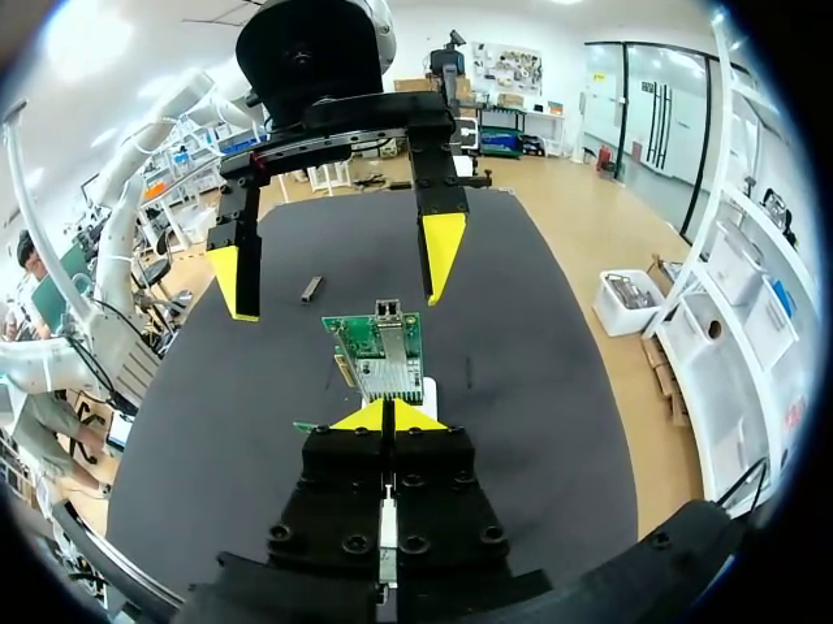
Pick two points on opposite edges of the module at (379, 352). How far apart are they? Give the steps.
Physical size ≈ 6.4 cm
Endpoints: (335, 354), (421, 351)
Size in pixels = √((421 − 335)² + (354 − 351)²) = 86 px
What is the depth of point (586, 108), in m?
2.760
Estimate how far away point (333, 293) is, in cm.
42.0
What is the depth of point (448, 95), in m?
1.818
